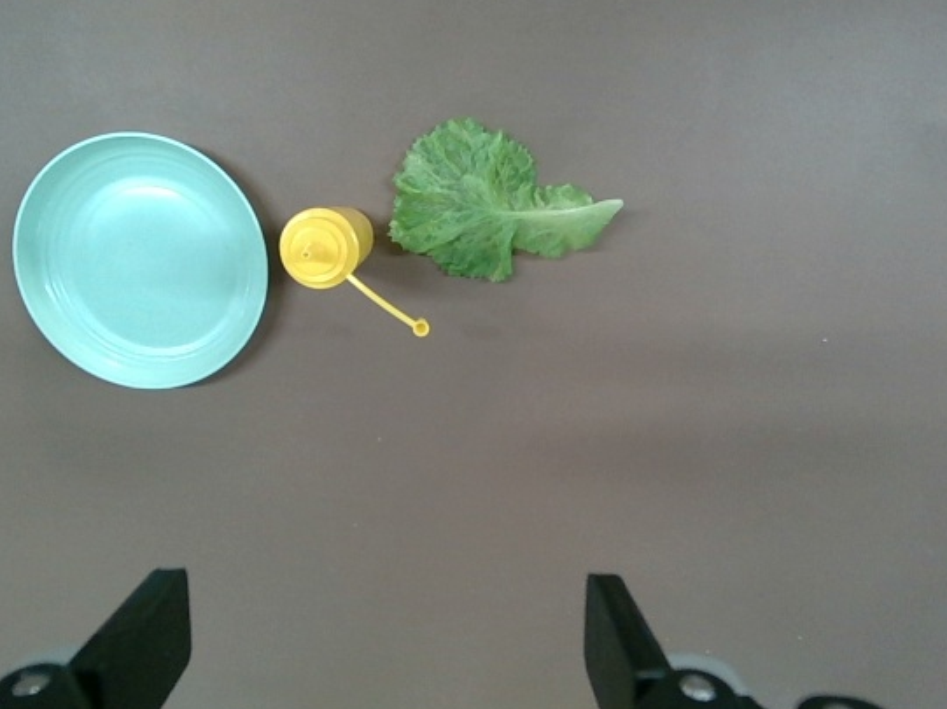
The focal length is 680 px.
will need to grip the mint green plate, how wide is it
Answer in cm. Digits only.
19.7
